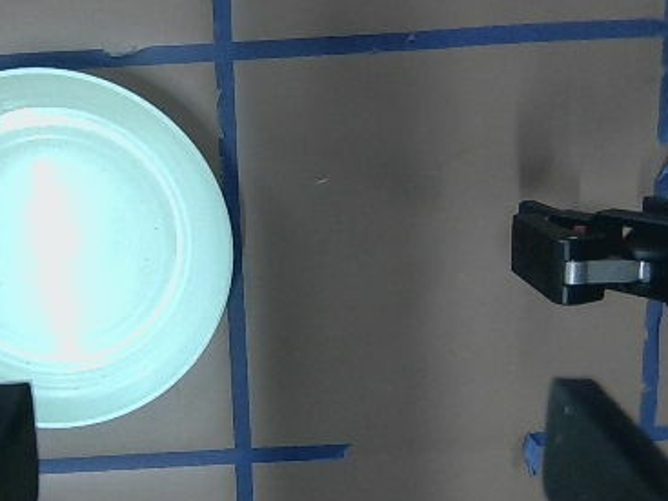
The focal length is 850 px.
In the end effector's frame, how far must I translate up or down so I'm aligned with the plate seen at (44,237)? down: 4.7 cm
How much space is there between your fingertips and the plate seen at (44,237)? 33.0 cm
